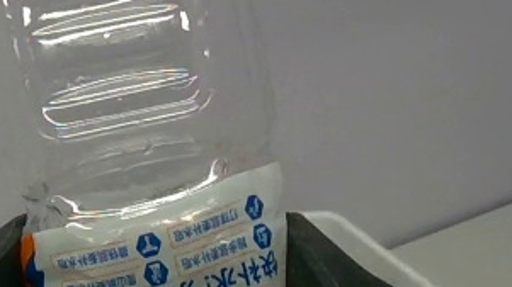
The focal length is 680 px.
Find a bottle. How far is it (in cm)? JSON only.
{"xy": [123, 80], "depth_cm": 18.6}
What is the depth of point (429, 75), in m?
0.454
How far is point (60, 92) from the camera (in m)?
0.187
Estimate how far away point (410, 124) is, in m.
0.482
